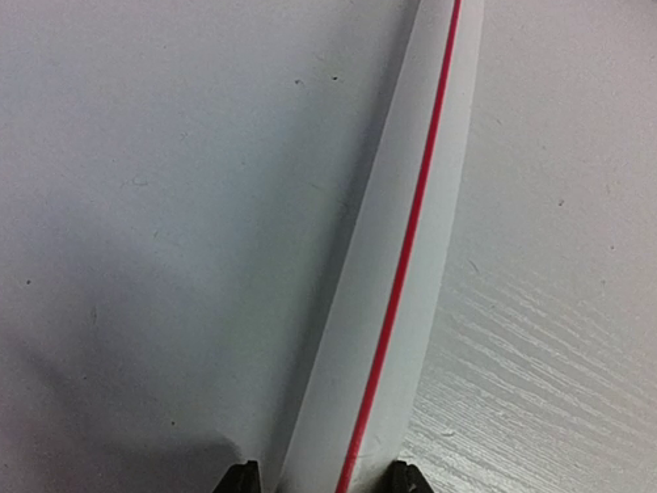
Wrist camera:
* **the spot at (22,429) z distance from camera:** 3.7 in
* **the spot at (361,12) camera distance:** 5.7 in
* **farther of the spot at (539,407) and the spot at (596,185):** the spot at (596,185)
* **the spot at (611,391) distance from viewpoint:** 4.2 in
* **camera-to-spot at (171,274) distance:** 4.4 in
